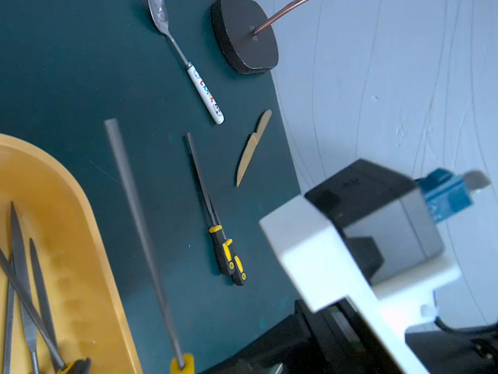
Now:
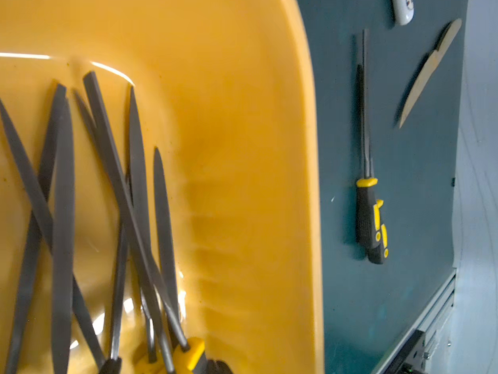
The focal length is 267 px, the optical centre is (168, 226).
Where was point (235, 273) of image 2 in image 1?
[87, 310]
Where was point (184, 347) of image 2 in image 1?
[63, 368]
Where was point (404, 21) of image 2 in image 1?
[219, 122]
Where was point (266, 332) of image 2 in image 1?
[109, 344]
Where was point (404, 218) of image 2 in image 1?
[263, 247]
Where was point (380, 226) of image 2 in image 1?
[232, 257]
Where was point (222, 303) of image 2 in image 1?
[87, 333]
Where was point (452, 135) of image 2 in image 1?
[292, 181]
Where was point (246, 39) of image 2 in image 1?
[54, 183]
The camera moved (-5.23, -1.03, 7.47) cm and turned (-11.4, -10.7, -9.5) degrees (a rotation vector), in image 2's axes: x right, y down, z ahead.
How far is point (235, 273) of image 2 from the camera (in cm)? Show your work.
In image 1: (87, 310)
Lens distortion: small, but non-square pixels can throw off triangulation
Estimated depth ~ 11.3 cm
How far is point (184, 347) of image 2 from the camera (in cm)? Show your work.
In image 1: (63, 368)
Lens distortion: small, but non-square pixels can throw off triangulation
Estimated depth ~ 11.8 cm
